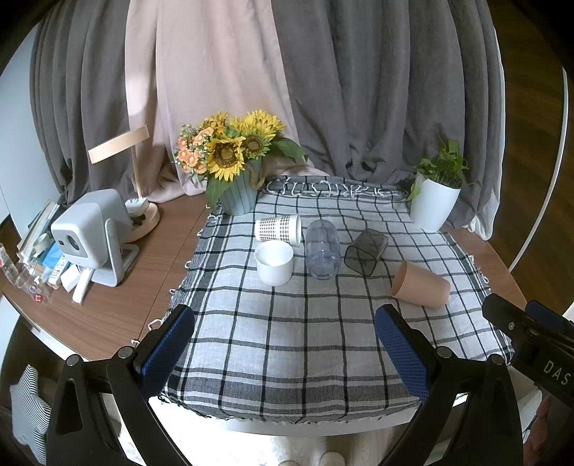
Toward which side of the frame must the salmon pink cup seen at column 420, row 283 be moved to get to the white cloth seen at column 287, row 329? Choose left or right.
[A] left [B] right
[A]
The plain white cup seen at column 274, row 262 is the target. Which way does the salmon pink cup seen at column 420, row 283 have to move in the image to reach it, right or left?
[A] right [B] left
[B]
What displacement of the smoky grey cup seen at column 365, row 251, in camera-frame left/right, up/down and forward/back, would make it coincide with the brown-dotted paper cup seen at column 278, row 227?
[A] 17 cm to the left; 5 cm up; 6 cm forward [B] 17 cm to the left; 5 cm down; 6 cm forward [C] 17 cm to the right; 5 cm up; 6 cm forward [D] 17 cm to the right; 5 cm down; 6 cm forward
[A]
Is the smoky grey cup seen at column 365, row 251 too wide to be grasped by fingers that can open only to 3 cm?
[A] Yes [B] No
[A]
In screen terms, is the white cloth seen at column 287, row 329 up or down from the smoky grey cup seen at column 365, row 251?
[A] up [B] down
[B]
